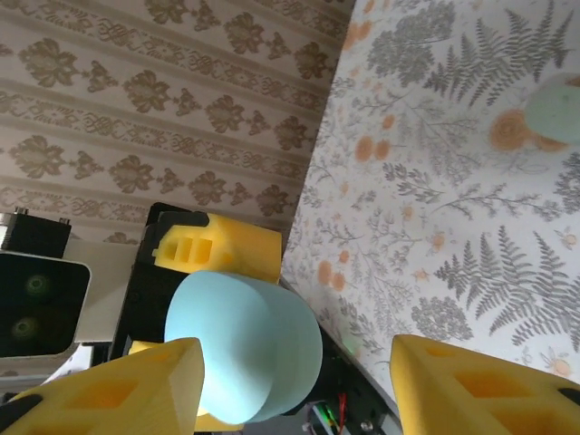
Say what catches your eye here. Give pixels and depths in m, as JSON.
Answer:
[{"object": "case", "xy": [240, 349], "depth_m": 0.101}]

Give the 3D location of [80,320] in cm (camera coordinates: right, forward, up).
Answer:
(-9.8, 16.1, -4.7)

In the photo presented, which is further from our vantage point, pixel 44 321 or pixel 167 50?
pixel 167 50

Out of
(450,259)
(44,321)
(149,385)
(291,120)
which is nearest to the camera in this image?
(149,385)

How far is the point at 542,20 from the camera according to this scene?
0.324m

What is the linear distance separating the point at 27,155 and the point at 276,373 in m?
0.618

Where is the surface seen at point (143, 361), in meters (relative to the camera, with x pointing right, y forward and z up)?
(-0.032, 0.076, -0.031)

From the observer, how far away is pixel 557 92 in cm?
28.0

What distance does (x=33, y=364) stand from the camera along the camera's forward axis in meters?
0.513

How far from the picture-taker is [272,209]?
746 mm

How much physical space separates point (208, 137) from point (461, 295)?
490mm

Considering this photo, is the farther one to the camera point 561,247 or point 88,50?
point 88,50

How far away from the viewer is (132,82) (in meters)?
0.569

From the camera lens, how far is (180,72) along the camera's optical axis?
59.3 cm

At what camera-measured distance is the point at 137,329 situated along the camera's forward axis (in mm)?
177

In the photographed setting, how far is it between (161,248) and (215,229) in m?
0.036

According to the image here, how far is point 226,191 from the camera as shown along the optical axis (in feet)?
2.271

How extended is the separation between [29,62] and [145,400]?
0.626 metres
